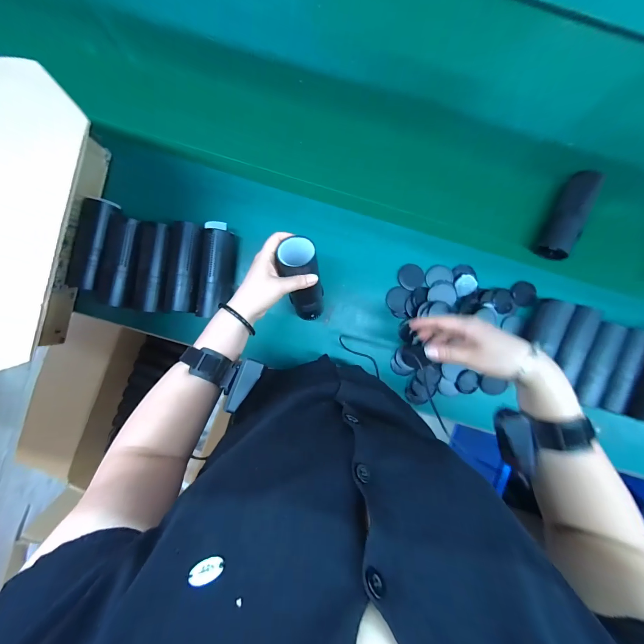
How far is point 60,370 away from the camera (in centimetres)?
98.4

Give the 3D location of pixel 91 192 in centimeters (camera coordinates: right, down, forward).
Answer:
(-43.6, -24.5, 53.9)

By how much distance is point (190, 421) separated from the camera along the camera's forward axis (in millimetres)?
325

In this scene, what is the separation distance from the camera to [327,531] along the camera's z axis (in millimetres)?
162

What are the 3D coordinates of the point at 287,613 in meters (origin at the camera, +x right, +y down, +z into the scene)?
(-0.017, 0.138, 0.135)

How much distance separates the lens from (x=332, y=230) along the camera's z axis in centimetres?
60.4

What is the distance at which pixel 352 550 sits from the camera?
6.16 inches

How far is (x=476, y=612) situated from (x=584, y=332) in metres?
0.57

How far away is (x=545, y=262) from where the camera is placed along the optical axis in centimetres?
100.3

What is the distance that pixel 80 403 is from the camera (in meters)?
1.07

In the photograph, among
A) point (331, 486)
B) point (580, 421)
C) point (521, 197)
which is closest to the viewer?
point (331, 486)

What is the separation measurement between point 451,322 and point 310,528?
0.29 m

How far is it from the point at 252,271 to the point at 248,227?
288mm

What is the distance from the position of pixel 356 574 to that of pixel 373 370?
1.410 ft

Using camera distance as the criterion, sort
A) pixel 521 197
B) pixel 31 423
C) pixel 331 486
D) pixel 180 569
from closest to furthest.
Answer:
1. pixel 180 569
2. pixel 331 486
3. pixel 521 197
4. pixel 31 423

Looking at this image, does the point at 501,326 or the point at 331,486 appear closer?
the point at 331,486

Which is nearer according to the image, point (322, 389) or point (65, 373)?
point (322, 389)

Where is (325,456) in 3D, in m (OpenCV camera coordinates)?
(0.002, 0.094, 0.198)

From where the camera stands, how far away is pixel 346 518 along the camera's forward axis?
16.9 centimetres

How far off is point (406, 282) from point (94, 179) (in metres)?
0.63

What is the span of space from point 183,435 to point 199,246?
34.5 cm

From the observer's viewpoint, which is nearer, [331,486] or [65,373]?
[331,486]

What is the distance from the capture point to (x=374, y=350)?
56.7cm
